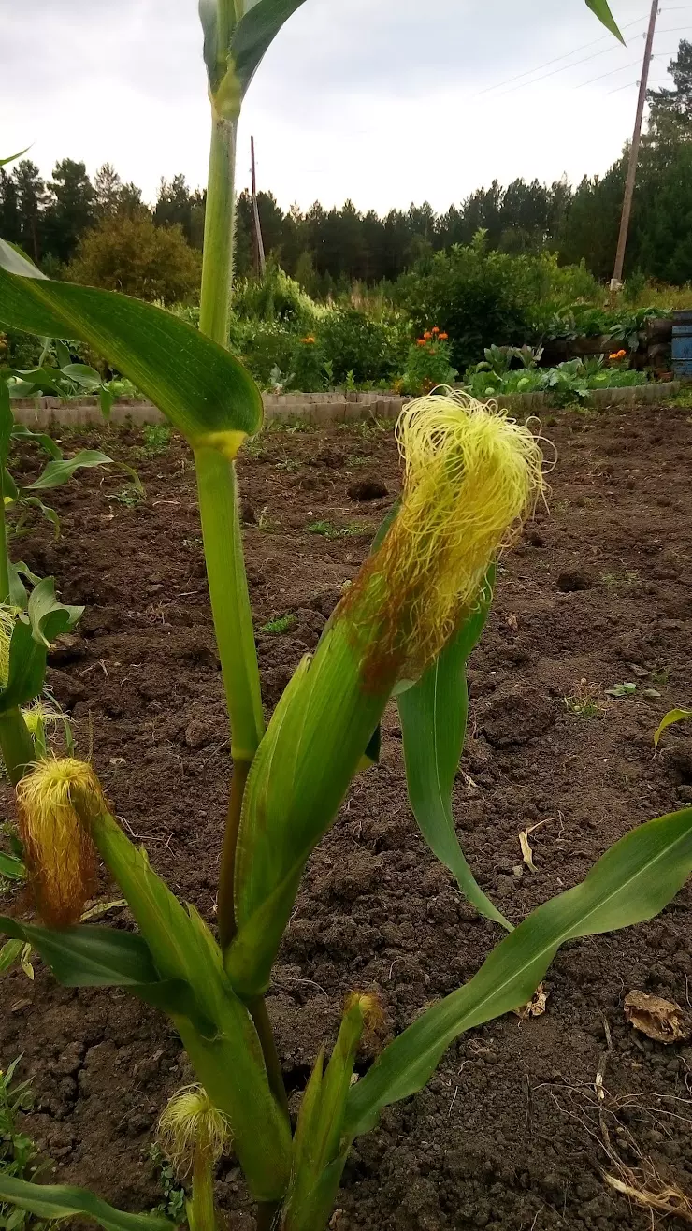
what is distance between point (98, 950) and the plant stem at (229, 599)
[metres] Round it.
Approximately 0.20 metres.
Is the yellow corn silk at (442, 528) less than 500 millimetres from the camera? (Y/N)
Y
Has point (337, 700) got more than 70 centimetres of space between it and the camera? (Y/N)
N
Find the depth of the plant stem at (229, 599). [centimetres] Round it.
Roughly 45 centimetres from the viewpoint.
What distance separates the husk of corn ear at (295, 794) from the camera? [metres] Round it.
Somewhere near 0.43 metres.
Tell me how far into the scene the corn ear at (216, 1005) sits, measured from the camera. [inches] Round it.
19 inches or so.
